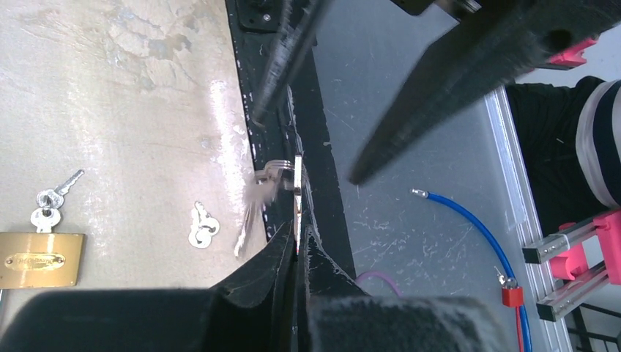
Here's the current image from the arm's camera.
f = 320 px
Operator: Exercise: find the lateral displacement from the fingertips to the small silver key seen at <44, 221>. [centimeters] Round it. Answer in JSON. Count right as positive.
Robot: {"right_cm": -23}
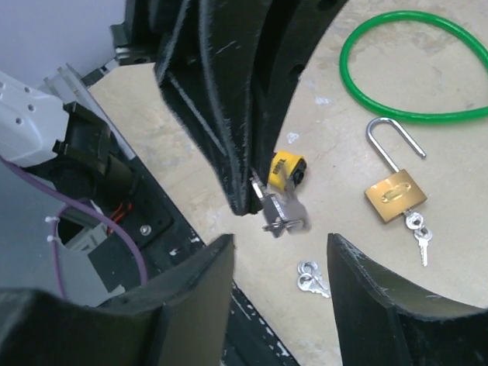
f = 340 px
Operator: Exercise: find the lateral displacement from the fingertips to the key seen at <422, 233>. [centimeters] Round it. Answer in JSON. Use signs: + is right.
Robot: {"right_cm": 16}
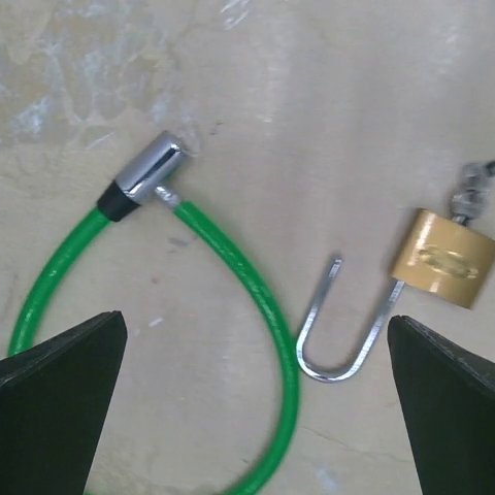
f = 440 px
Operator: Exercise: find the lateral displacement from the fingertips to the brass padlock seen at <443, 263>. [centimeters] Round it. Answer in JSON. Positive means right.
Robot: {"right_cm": 11}
